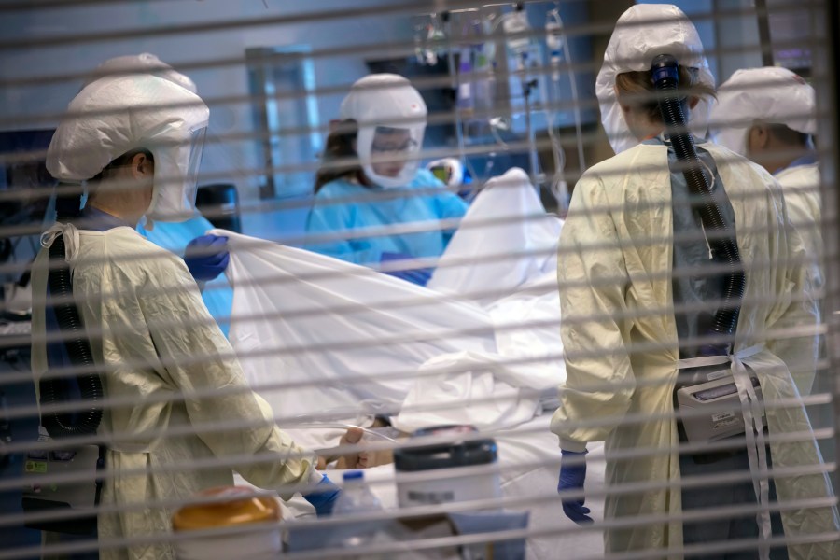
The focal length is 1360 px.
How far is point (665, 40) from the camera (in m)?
2.907
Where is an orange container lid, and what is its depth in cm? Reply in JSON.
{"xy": [227, 510], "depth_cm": 231.7}
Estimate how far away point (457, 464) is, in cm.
238.1
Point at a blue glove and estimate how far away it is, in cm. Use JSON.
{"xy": [574, 483], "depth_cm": 293.9}
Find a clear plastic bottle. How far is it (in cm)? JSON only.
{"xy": [357, 506], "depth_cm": 247.3}
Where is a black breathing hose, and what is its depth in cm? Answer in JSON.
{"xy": [701, 194], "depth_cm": 287.2}
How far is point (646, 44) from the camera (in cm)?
291.2
